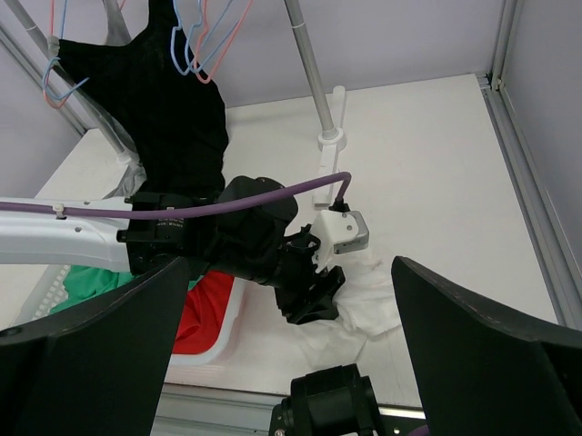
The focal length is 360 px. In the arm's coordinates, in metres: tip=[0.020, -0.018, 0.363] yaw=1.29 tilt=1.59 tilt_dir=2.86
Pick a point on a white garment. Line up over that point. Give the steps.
White garment: pixel (365, 300)
Going straight down, the gripper lands at: (365, 431)
Error right in the image: about 0.020 m
Error up in the image: about 0.167 m
Image right, in the arm's axes = (cos(yaw), sin(yaw)) = (cos(1.29), sin(1.29)) = (0.277, 0.961)
Image up, in the arm's axes = (-sin(yaw), cos(yaw)) = (-0.961, 0.277)
Move = error right * image right + error up * image up = 0.020 * (0.277, 0.961) + 0.167 * (-0.961, 0.277) = (-0.155, 0.065) m
New position = tip + move = (0.020, -0.018) + (-0.155, 0.065) = (-0.135, 0.047) m
Distance to move = sqrt((-0.155)^2 + 0.065^2) = 0.168 m
Lined up before the move (within 0.02 m)? 0.168 >= 0.02, so no
